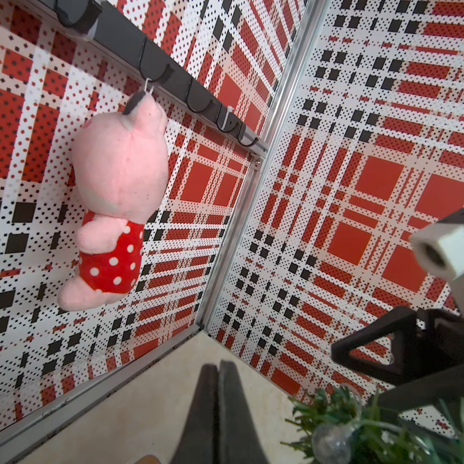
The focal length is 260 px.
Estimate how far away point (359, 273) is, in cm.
56.9
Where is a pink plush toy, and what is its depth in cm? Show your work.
Position in the image: (121, 155)
Edges: (106, 303), (126, 106)
Span in pixels = sqrt((126 - 106)^2 + (303 - 106)^2) = 198 px
True span ≈ 17.5 cm
Depth = focal length * true span / span in pixels = 260 * 17.5 / 198 = 23.0 cm
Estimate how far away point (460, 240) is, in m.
0.17
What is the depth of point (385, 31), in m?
0.54
